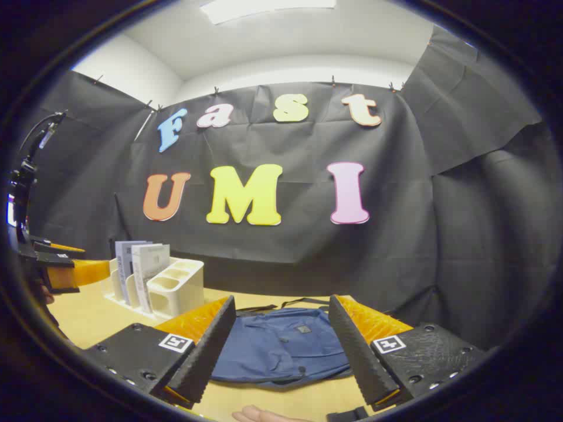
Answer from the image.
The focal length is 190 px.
camera distance difference the surface at (x=303, y=254) vs the surface at (x=276, y=334) (cm): 39.6
the surface at (x=246, y=177) z distance from camera (cm): 88.5
depth reading for the surface at (x=275, y=307) (cm): 65.5
